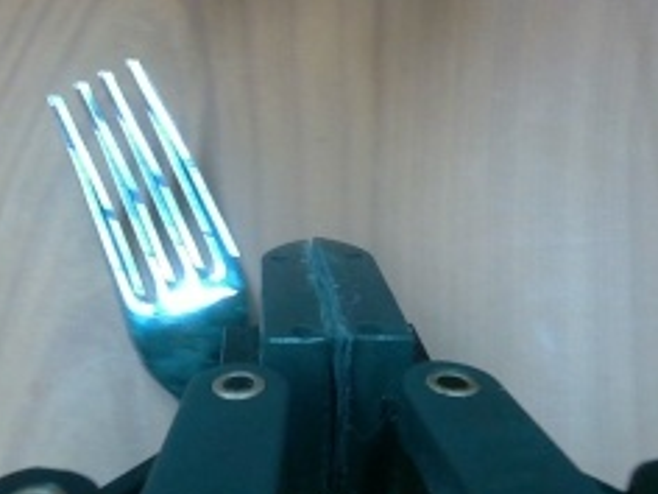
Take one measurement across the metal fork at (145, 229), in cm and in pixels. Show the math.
Real span ≈ 2.4 cm
Endpoints: (104, 244), (215, 206)
Span in the image = √((215 - 104)² + (244 - 206)²) = 117 px
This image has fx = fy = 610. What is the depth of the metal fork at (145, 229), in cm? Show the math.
Depth = focal length × real span / span in the image = 610 × 2.4 / 117 = 12.5 cm
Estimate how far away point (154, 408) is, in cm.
11.0
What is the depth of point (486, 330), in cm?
10.4
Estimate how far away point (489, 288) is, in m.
0.106
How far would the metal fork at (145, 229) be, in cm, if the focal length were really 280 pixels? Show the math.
Depth = focal length × real span / span in the image = 280 × 2.4 / 117 = 5.7 cm
